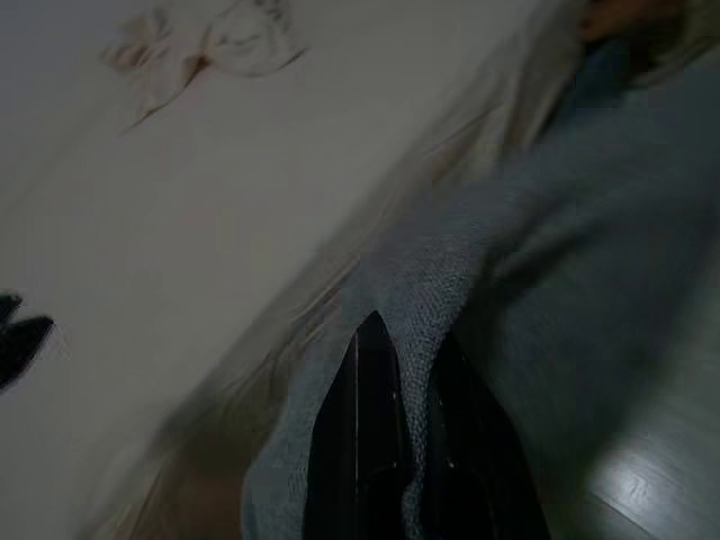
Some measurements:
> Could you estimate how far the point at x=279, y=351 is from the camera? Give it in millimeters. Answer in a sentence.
Looking through the camera, the point at x=279, y=351 is about 511 millimeters away.
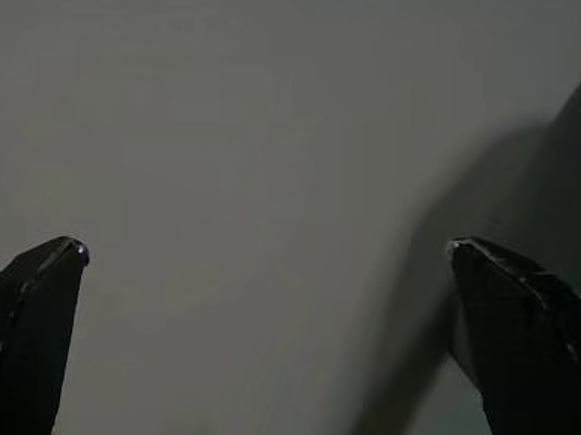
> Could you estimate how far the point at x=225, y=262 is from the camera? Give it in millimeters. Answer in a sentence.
Looking through the camera, the point at x=225, y=262 is about 306 millimeters away.
